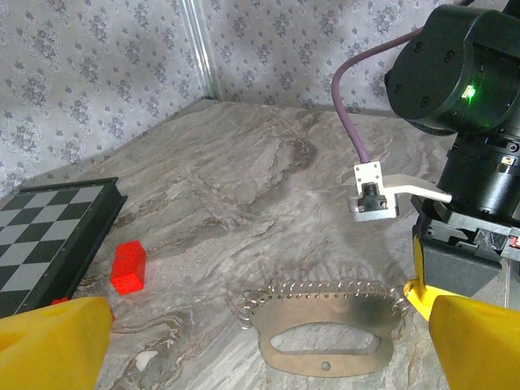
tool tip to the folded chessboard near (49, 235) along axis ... 29.3 cm
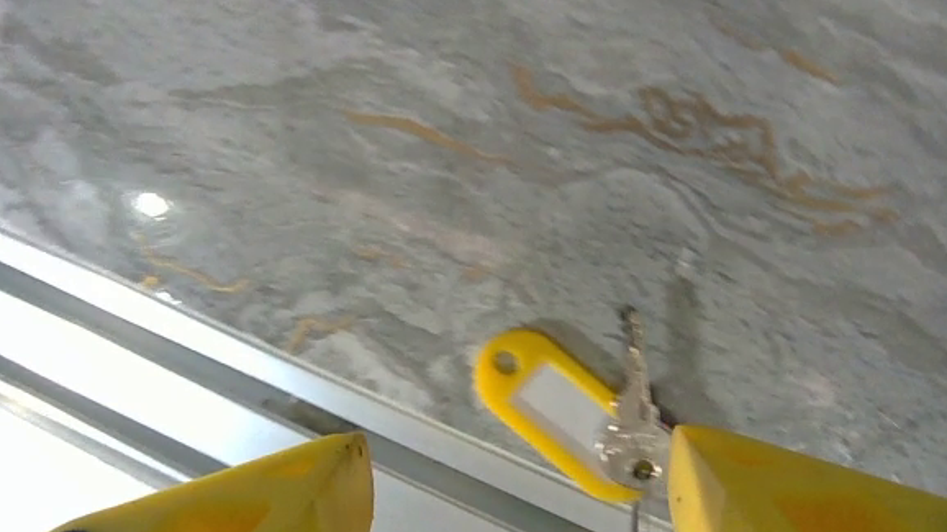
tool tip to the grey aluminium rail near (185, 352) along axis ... 7.1 cm
